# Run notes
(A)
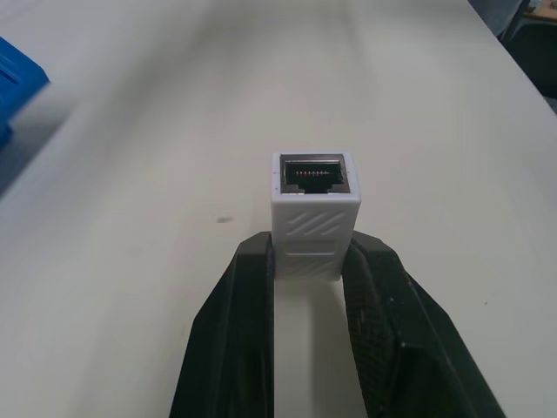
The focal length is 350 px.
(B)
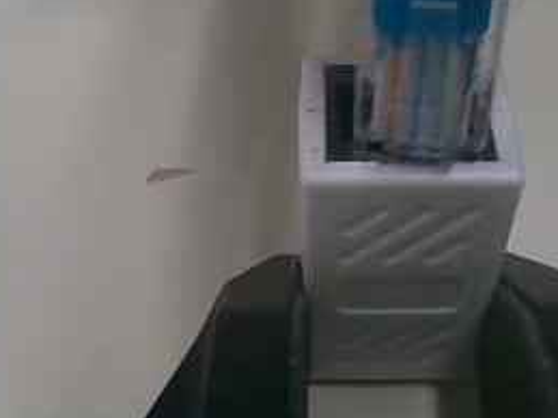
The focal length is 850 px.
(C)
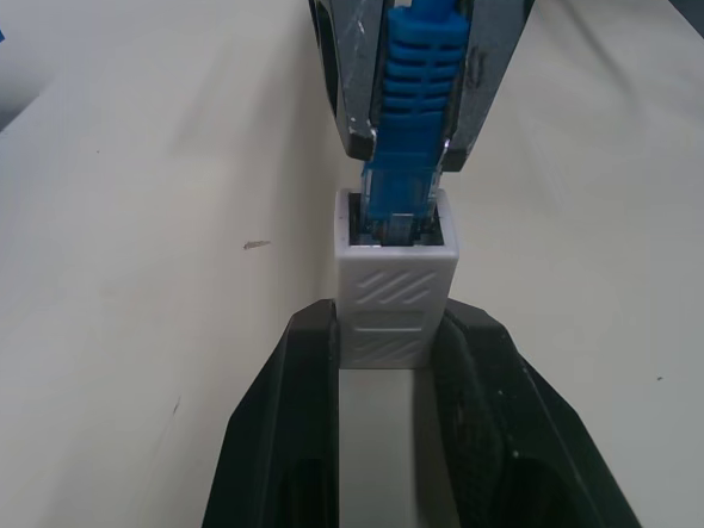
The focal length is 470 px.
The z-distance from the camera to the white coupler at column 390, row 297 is 3.2 inches.
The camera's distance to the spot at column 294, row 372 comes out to 2.7 inches.
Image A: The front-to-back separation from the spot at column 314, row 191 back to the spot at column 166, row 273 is 1.3 inches.
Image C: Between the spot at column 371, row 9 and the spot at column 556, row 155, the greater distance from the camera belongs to the spot at column 556, row 155.
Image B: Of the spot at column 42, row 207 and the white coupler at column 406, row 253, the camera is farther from the spot at column 42, row 207.
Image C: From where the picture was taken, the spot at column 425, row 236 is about 3.2 inches away.
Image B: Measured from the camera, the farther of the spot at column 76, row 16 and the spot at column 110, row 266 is the spot at column 76, row 16.
